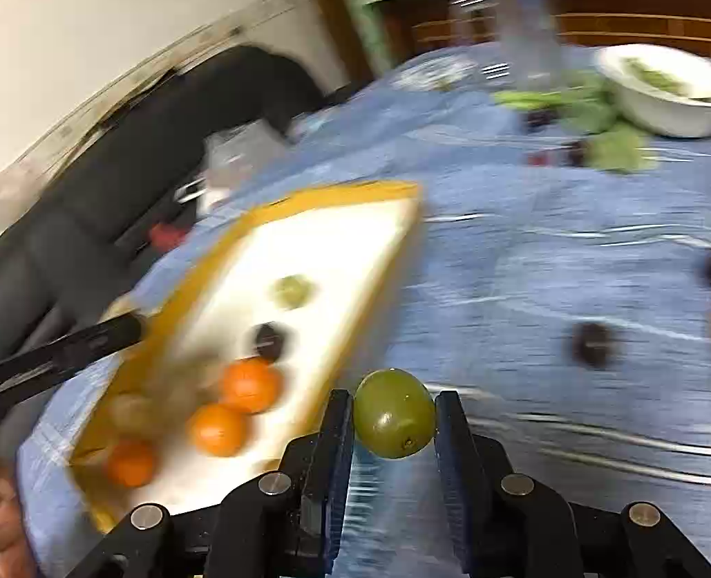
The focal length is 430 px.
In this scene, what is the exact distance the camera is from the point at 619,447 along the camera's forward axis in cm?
16.3

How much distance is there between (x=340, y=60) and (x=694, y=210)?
5.090 feet

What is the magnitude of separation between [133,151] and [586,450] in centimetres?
119.7

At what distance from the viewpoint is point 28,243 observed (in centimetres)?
83.1

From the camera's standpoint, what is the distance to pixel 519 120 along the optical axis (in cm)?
40.3

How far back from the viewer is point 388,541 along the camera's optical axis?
174mm

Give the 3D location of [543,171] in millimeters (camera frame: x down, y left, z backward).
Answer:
(-95, -148, -305)

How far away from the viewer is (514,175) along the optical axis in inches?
12.55

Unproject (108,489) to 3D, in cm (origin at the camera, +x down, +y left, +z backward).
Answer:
(14.6, 18.5, -24.9)

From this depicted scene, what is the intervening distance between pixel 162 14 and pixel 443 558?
5.194 feet

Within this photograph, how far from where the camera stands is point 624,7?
0.694 metres

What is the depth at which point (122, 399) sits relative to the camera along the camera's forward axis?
0.916ft

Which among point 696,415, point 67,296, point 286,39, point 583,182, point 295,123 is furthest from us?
point 286,39

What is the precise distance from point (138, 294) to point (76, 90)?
1.041m

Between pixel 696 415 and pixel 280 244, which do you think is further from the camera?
pixel 280 244

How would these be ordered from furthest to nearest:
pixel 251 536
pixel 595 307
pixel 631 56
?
pixel 631 56 > pixel 595 307 > pixel 251 536

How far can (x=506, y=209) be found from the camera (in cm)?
30.5

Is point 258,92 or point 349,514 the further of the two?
point 258,92

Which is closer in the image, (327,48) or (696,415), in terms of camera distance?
(696,415)

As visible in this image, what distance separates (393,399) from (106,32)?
1.472 m

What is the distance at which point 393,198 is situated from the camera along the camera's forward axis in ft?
1.043

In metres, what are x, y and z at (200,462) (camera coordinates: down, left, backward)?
(0.113, 0.104, -0.250)

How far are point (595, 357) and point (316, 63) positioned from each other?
1.735 m
